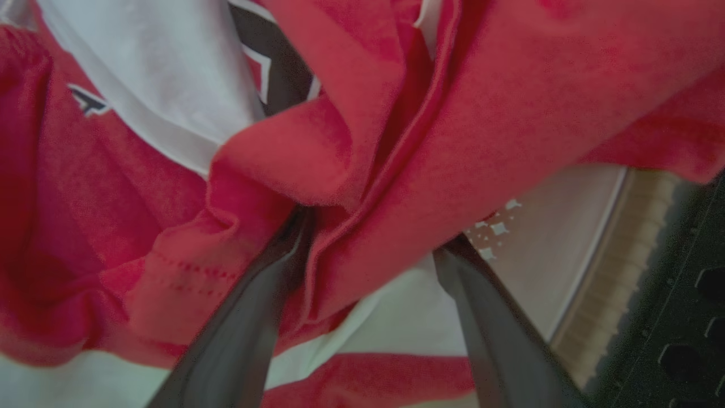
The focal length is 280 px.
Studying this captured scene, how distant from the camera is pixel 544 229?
0.104 metres

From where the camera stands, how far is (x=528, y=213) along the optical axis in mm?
108

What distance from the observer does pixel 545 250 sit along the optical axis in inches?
4.04

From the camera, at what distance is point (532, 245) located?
106 mm

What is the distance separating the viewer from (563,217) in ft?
0.330

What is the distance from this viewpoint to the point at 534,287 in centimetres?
10.4

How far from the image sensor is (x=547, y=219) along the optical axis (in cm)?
10.3
